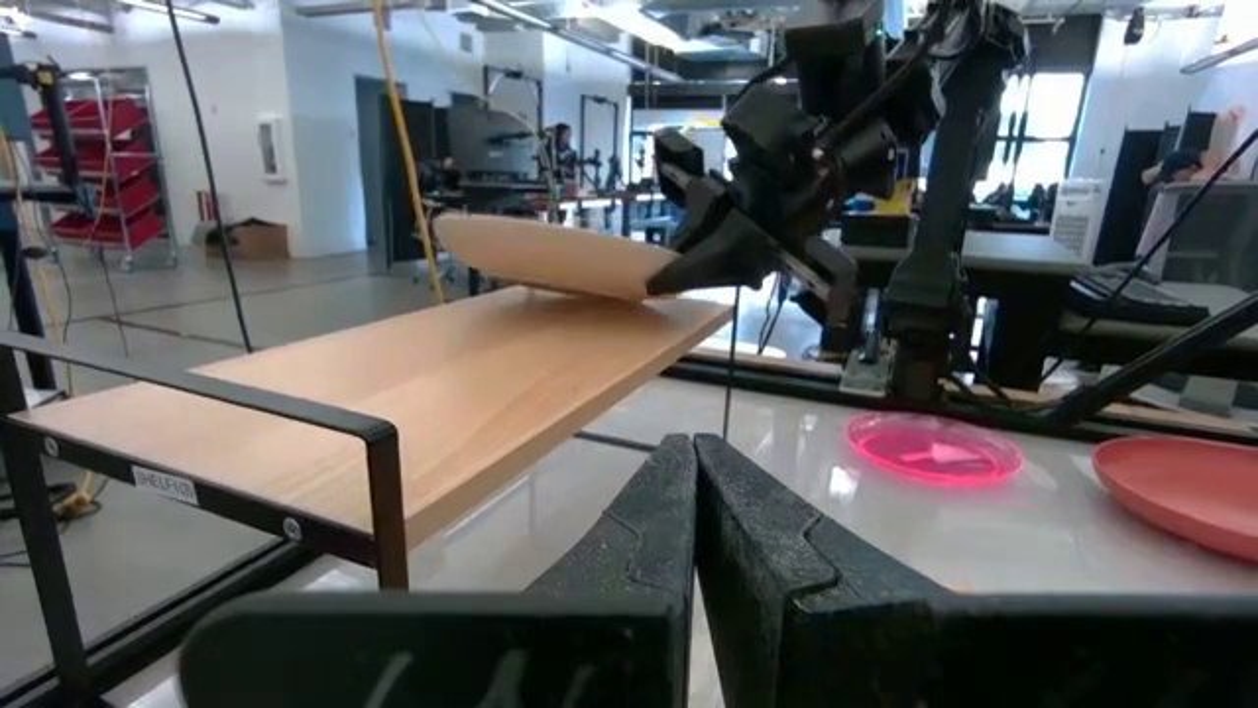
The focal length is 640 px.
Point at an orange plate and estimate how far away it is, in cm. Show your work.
Pixel: (578, 262)
Opposite edges: (546, 287), (557, 227)
Span in the image = √((557 − 546)² + (287 − 227)²) = 61 px
Real span ≈ 4.1 cm
Depth = focal length × real span / span in the image = 640 × 4.1 / 61 = 43.0 cm
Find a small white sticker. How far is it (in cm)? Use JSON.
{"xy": [154, 480], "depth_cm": 22.0}
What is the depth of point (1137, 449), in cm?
56.7
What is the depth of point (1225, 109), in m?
4.36
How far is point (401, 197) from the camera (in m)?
5.35
